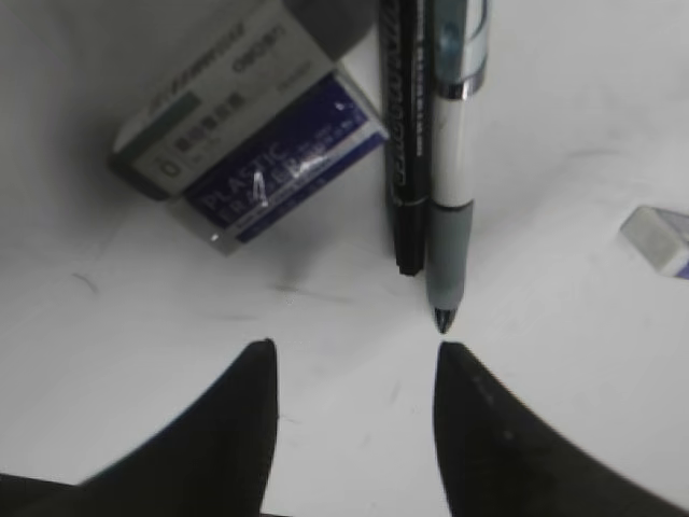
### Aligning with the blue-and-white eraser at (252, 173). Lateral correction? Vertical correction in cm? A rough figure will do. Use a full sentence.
Relative to where the gripper currently aims, the blue-and-white eraser at (252, 173) lies 2 cm to the left and 5 cm up.

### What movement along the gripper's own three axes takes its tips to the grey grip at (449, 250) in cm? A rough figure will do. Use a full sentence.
For the tool tip to get to the grey grip at (449, 250), move it 3 cm to the right, 2 cm up and 4 cm forward.

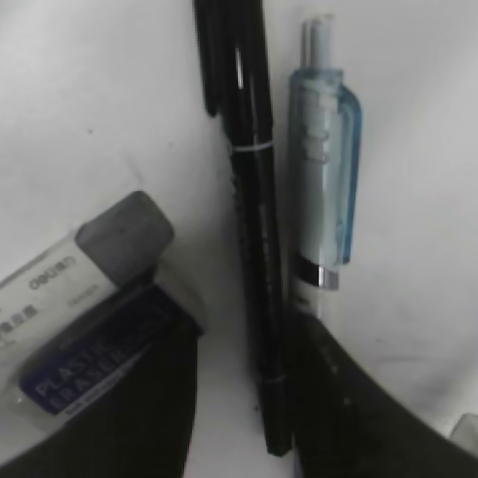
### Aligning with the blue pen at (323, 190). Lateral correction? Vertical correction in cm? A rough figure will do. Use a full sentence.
Relative to where the gripper currently aims, the blue pen at (323, 190) lies 2 cm to the right and 4 cm up.

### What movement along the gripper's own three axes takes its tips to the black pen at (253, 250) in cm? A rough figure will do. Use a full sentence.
For the tool tip to get to the black pen at (253, 250), move it 0 cm to the right, 3 cm up and 0 cm forward.

